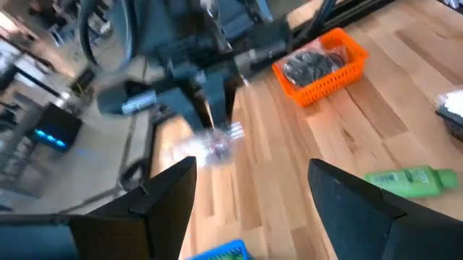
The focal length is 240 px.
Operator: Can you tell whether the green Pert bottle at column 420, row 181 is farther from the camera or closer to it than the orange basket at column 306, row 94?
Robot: closer
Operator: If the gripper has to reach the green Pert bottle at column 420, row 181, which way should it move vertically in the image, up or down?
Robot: down
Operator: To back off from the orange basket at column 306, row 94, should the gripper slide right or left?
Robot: left
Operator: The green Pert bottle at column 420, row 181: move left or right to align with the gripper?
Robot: left
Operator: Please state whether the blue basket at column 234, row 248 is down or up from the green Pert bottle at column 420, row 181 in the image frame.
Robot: down
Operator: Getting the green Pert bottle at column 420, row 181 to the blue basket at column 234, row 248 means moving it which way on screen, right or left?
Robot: left
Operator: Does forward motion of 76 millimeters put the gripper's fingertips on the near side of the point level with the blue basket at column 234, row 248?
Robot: yes
